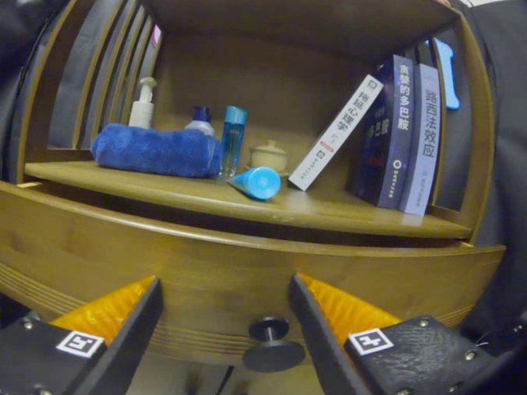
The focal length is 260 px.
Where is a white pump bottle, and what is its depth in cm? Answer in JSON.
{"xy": [143, 104], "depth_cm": 44.4}
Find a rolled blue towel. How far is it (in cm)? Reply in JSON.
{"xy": [157, 150], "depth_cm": 29.7}
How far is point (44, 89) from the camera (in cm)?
20.9
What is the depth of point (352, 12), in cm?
31.2
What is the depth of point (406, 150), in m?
0.298
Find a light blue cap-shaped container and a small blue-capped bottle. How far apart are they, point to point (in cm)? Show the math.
Light blue cap-shaped container: at (257, 183), depth ≈ 22.9 cm
Small blue-capped bottle: at (199, 120), depth ≈ 48.1 cm
Difference in the image plane ≈ 16.5 cm
Depth difference = 48.1 - 22.9 = 25.2 cm
Distance = sqrt(difference in the image plane^2 + depth difference^2) = sqrt(16.5^2 + 25.2^2) = 30.1 cm
